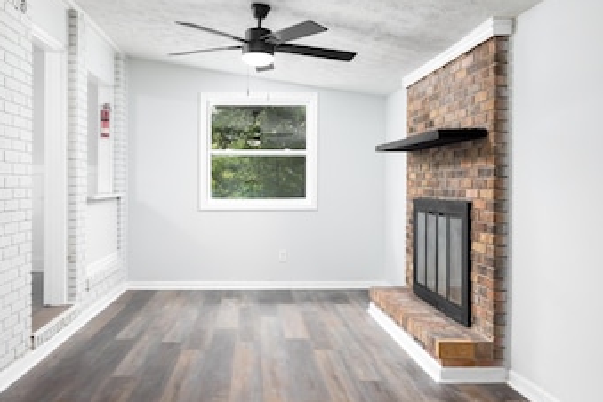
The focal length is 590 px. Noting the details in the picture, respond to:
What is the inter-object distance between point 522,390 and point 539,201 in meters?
1.10

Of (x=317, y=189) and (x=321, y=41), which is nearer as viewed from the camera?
(x=321, y=41)

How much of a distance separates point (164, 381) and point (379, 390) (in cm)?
127

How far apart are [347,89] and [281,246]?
1.92 meters

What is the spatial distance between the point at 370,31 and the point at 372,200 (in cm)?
280

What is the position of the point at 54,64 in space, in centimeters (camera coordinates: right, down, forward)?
(-202, -111, 462)

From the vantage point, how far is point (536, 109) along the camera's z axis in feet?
11.1

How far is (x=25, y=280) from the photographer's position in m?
3.57

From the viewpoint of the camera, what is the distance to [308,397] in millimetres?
3308

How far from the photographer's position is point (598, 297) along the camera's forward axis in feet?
9.29

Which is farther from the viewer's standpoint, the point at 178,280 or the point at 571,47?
the point at 178,280

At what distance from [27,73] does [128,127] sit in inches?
113

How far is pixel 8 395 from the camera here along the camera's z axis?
3.17 metres

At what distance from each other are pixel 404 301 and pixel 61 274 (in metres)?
2.80

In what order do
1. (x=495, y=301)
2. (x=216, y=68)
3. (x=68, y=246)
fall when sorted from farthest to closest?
(x=216, y=68), (x=68, y=246), (x=495, y=301)

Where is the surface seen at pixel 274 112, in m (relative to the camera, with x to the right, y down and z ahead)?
(-0.32, -1.02, 6.72)

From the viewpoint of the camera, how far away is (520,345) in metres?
3.57

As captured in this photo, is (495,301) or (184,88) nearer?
(495,301)

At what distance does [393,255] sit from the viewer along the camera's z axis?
6480mm

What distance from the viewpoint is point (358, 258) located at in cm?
677

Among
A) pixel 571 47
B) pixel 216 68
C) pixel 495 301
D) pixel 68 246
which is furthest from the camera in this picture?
pixel 216 68

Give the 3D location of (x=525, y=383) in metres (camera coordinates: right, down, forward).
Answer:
(1.27, 1.04, 3.48)

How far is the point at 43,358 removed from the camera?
3.85m
